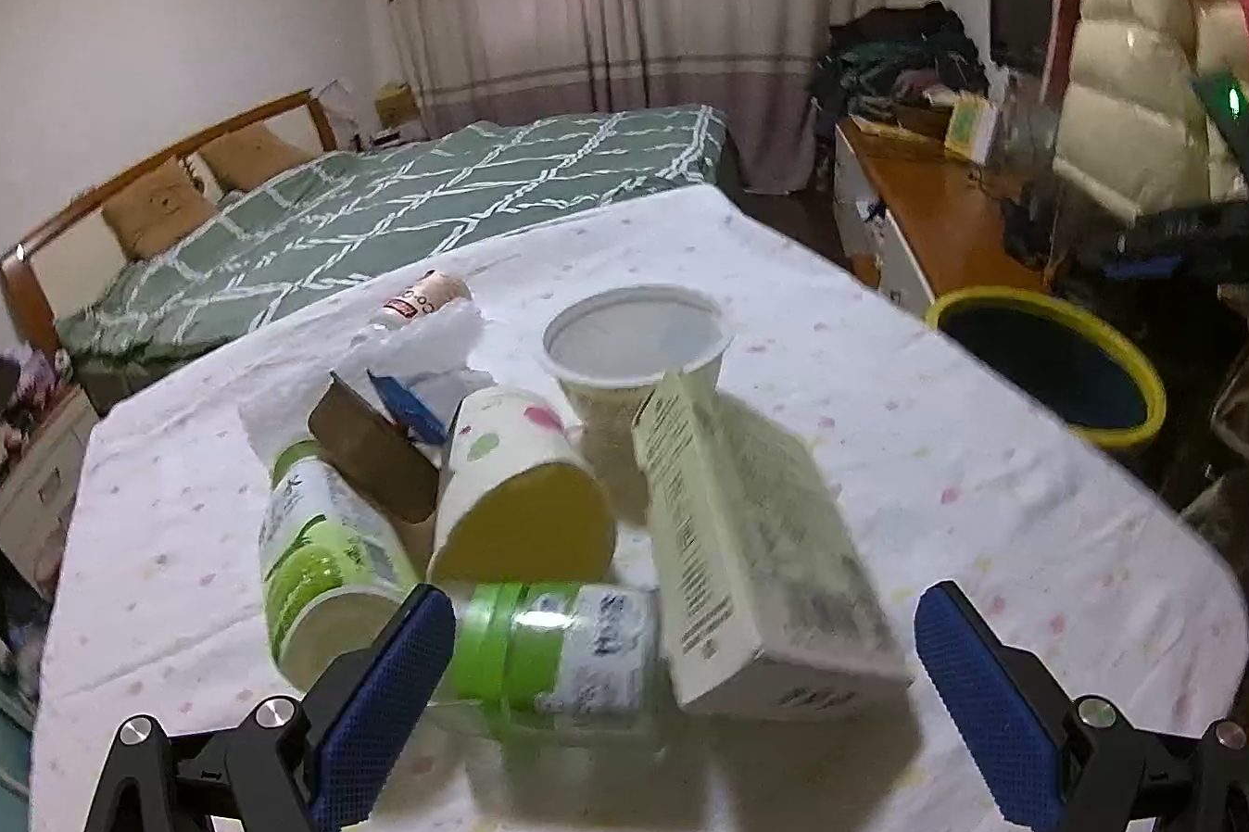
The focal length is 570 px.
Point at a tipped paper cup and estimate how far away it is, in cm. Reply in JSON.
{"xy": [516, 494], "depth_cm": 16.8}
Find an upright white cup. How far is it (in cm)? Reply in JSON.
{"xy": [632, 355], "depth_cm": 28.6}
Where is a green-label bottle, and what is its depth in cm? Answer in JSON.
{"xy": [321, 559], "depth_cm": 15.2}
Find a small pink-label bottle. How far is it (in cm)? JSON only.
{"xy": [423, 295], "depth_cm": 33.9}
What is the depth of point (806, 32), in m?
2.30
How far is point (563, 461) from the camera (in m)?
0.17
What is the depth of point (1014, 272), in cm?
80.6
